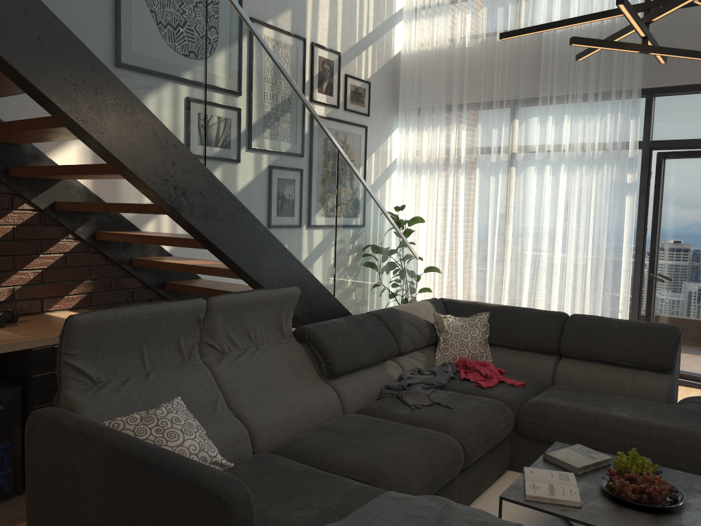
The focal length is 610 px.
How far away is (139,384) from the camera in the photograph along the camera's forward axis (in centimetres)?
240

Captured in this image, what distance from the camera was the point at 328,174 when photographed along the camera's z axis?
364 centimetres

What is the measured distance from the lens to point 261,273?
316 centimetres

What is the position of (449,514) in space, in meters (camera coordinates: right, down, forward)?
(0.31, 0.78, 1.88)

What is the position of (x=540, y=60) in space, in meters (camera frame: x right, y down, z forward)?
(1.75, -1.86, 5.59)

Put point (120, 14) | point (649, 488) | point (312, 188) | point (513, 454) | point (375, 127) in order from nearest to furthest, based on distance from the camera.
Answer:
point (649, 488), point (120, 14), point (513, 454), point (312, 188), point (375, 127)

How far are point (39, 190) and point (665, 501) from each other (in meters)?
3.35

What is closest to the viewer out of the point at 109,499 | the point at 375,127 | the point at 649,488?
the point at 109,499

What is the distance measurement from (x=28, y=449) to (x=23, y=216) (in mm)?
1646

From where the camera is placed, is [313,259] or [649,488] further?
[313,259]

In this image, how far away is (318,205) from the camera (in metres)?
3.58

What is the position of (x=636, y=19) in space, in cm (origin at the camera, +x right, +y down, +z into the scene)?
(94, -80, 200)

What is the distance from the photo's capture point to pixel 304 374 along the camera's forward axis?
3077 mm

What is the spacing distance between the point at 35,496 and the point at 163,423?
0.48m

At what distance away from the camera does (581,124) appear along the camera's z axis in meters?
5.30

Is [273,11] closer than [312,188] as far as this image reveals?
No

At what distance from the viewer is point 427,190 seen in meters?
6.13

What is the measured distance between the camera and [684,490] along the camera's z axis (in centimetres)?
236

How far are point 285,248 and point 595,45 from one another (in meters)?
1.82

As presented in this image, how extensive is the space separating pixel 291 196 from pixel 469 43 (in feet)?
10.7

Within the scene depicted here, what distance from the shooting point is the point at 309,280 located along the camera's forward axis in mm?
3492

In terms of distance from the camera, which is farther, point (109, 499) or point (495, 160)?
point (495, 160)

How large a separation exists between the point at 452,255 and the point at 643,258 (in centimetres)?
171
